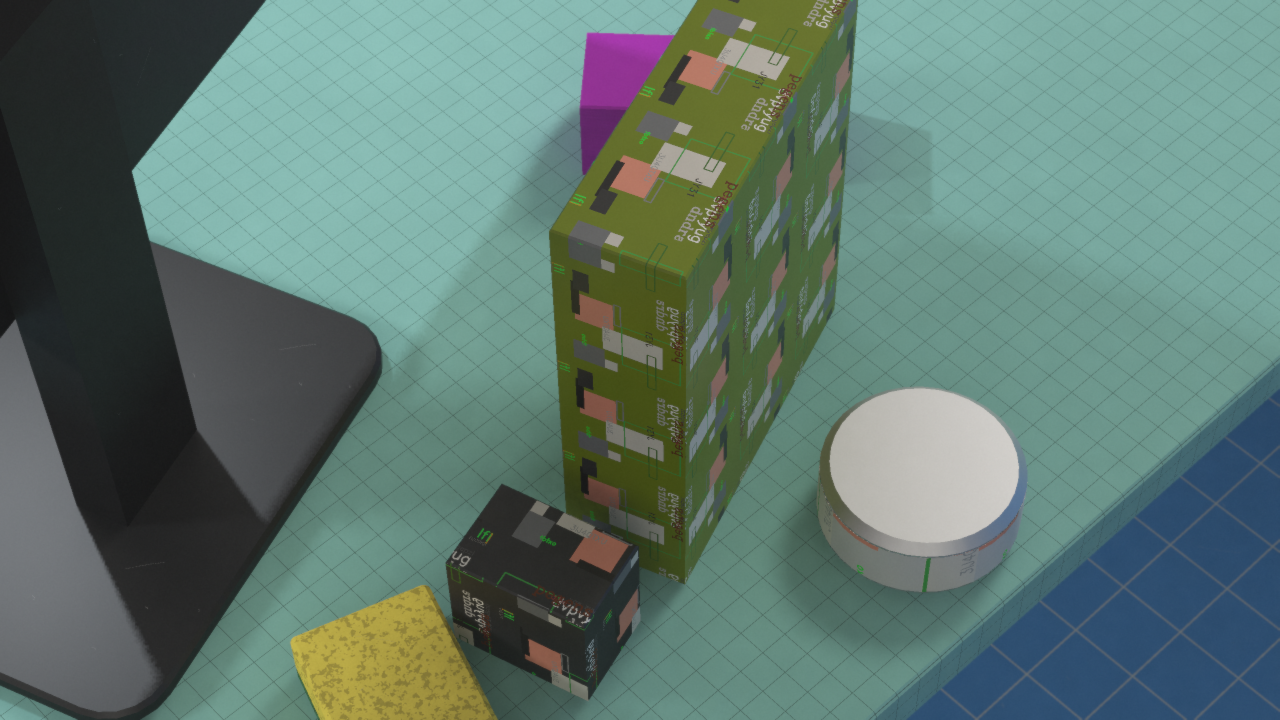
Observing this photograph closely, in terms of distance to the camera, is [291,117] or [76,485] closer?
[76,485]

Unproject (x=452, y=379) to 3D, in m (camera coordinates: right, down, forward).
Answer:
(-0.082, 0.009, 1.127)

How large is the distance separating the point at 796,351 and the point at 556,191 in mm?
156

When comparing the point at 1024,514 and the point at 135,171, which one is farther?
the point at 135,171

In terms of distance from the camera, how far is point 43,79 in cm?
88.8

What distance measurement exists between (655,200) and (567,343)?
73mm

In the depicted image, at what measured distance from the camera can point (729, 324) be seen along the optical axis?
98.1cm

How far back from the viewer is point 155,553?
1061mm

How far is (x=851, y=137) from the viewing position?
47.65 inches

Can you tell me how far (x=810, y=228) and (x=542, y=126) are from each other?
0.688 ft

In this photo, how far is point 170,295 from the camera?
1.144m

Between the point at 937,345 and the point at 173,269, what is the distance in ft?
1.119

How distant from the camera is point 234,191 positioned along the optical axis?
119.4 cm

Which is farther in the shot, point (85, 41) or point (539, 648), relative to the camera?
point (539, 648)

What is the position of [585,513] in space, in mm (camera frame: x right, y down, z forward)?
(-22, 63, 1053)

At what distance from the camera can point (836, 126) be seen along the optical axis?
103.3cm

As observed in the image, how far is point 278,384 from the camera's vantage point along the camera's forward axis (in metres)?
1.114
